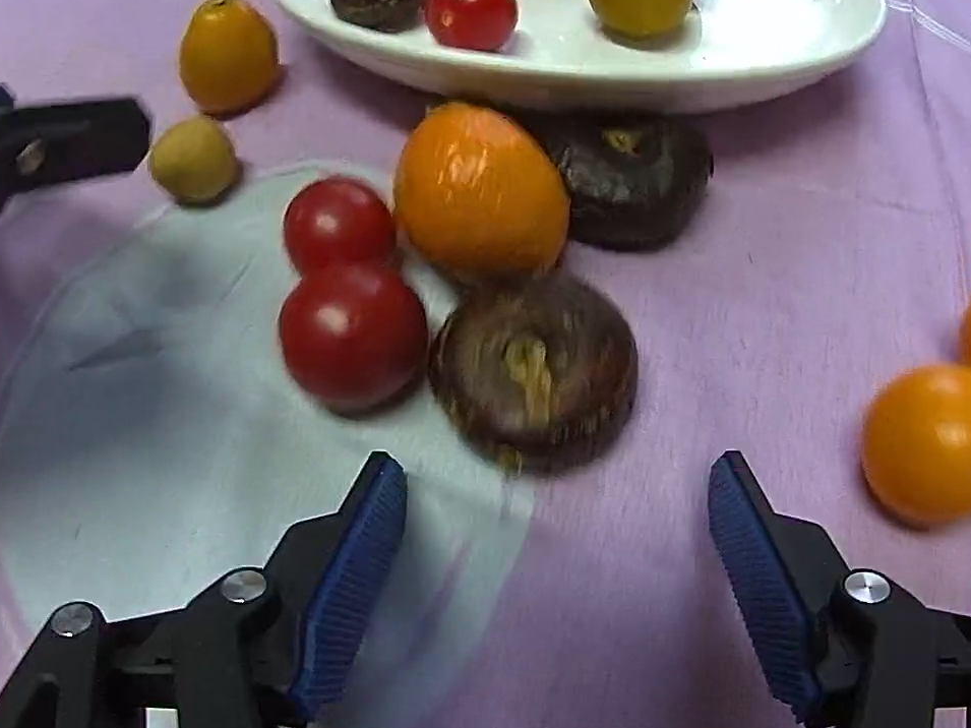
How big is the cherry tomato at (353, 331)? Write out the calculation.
Actual size ≈ 3.0 cm
Endpoints: (340, 265), (369, 409)
Size in pixels = √((369 − 340)² + (409 − 265)²) = 147 px
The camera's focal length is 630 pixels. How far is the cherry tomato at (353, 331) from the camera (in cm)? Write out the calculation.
Depth = focal length × actual size ÷ size in pixels = 630 × 3.0 ÷ 147 = 12.9 cm
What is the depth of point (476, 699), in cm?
9.9
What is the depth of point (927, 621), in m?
0.063
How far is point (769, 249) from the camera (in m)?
0.166
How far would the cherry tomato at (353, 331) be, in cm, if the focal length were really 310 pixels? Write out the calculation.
Depth = focal length × actual size ÷ size in pixels = 310 × 3.0 ÷ 147 = 6.3 cm
